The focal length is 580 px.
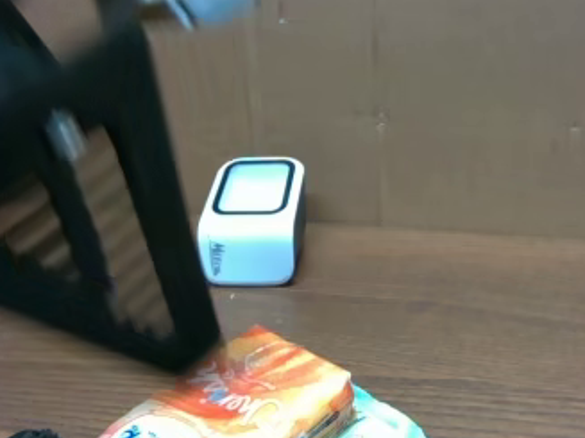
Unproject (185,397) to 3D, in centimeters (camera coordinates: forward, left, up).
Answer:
(19.7, 3.6, -6.1)

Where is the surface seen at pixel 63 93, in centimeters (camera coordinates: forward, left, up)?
(11.3, 4.2, 2.3)

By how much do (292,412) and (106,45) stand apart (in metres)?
0.122

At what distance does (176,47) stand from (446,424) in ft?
1.645

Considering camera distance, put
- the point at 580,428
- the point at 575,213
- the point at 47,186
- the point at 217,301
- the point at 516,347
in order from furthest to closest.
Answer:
the point at 575,213, the point at 217,301, the point at 516,347, the point at 580,428, the point at 47,186

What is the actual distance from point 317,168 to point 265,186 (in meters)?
0.106

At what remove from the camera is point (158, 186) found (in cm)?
12.6

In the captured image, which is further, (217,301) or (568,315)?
(217,301)

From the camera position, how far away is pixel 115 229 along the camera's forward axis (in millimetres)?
127

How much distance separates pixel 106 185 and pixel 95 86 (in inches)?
0.78

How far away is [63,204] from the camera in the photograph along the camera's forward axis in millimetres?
120

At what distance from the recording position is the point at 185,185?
729mm

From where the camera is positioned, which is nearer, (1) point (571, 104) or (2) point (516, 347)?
(2) point (516, 347)

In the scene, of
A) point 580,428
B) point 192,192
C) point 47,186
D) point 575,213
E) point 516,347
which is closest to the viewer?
point 47,186

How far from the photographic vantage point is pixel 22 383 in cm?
43.7

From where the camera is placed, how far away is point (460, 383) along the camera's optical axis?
38.4 centimetres

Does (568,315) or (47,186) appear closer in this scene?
(47,186)

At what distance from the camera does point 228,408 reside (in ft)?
0.618

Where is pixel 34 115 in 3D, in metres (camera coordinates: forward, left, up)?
(0.111, 0.047, 0.019)

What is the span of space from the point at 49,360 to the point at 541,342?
378 millimetres

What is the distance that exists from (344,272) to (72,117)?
17.69 inches

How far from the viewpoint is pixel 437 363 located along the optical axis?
1.331ft

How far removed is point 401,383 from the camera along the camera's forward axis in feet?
1.282
